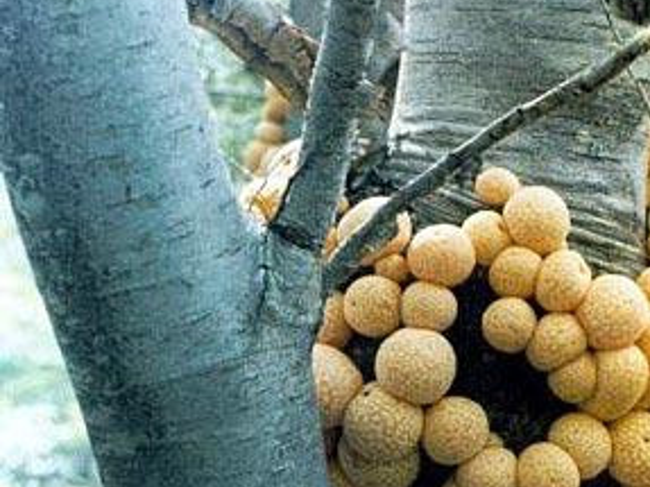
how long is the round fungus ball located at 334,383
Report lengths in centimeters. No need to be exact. 3 cm
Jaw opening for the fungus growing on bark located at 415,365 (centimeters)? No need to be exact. 3 cm
